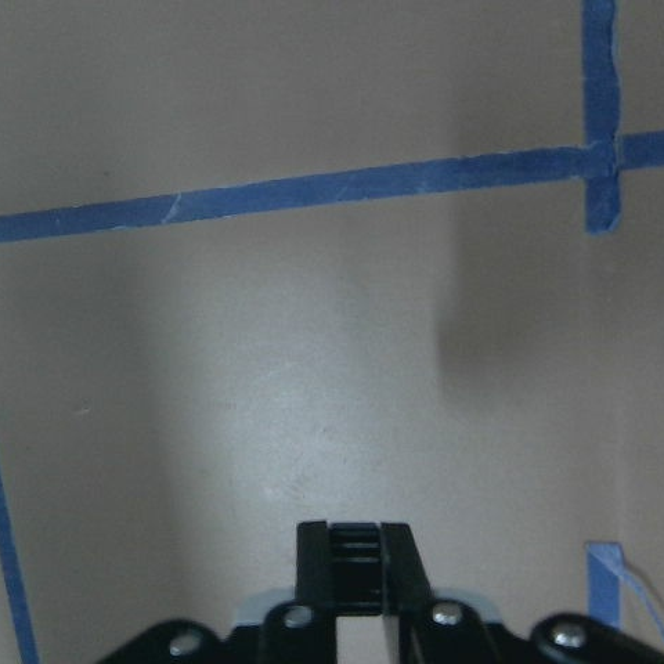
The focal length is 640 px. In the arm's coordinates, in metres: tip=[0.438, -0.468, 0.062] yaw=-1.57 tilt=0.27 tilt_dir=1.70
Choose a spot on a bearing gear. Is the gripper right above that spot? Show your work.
Bearing gear: at (357, 534)
Where the gripper would land: (353, 563)
Gap right in the picture ≈ 0.002 m
Gap up in the picture ≈ 0.011 m
Picture right, in the arm's axes = (cos(yaw), sin(yaw)) = (cos(-1.57), sin(-1.57)) = (0.001, -1.000)
Picture up, in the arm's axes = (-sin(yaw), cos(yaw)) = (1.000, 0.001)
Move = gap right × picture right + gap up × picture up = 0.002 × (0.001, -1.000) + 0.011 × (1.000, 0.001) = (0.011, -0.002) m
Goal = tip + move = (0.438, -0.468) + (0.011, -0.002) = (0.449, -0.470) m
Distance to move = √(0.011² + (-0.002)²) = 0.011 m
Lined up (within 0.02 m)? 0.011 < 0.02, so yes
